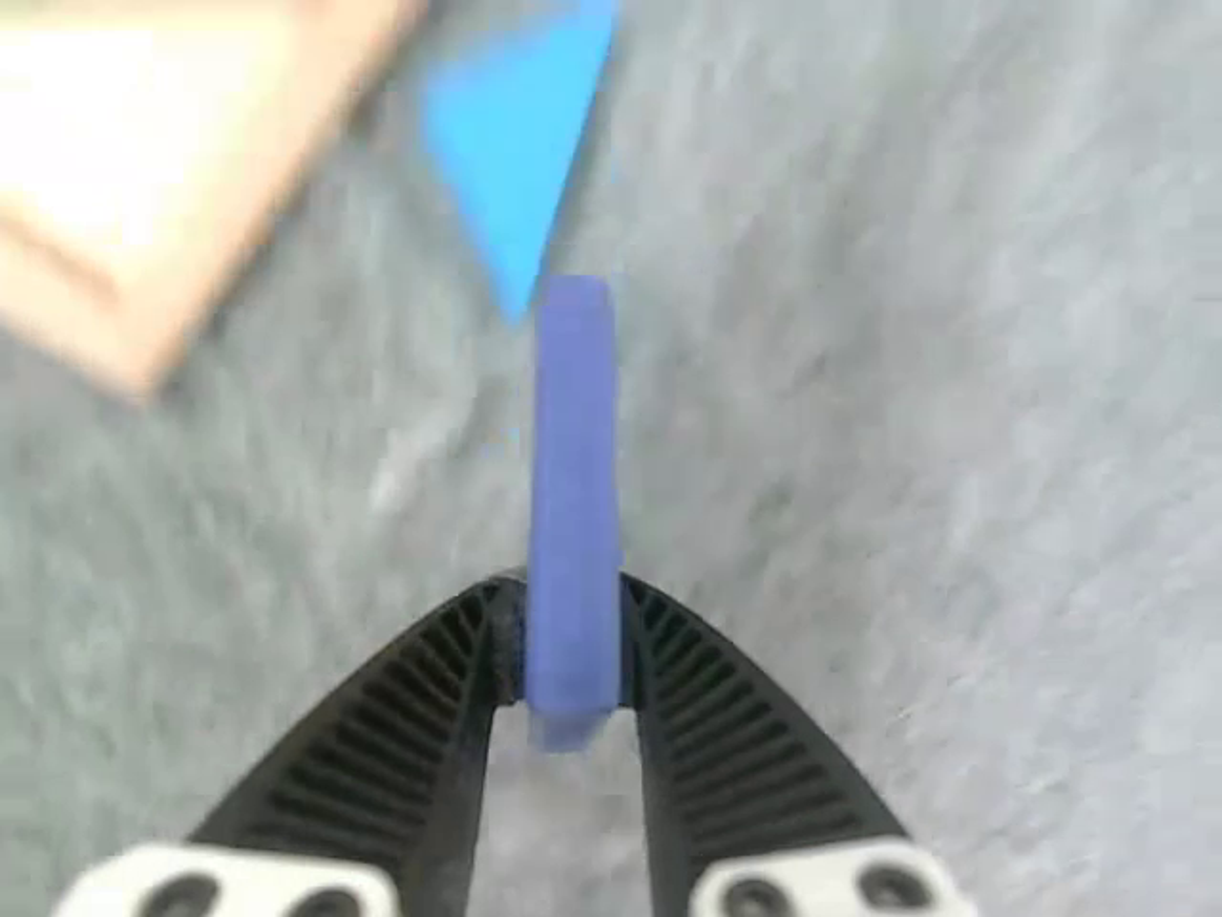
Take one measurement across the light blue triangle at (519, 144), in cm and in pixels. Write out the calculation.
Physical size ≈ 2.5 cm
Edge pixels: (422, 113), (573, 162)
Apparent size = √((573 − 422)² + (162 − 113)²) = 159 px
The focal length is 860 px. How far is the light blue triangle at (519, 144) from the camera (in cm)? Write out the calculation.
Distance = focal length × physical size / apparent size = 860 × 2.5 / 159 = 13.5 cm
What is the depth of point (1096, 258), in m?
0.199
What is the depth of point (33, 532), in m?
0.143
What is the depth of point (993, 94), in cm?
17.5
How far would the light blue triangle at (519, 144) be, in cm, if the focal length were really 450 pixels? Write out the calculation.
Distance = focal length × physical size / apparent size = 450 × 2.5 / 159 = 7.1 cm
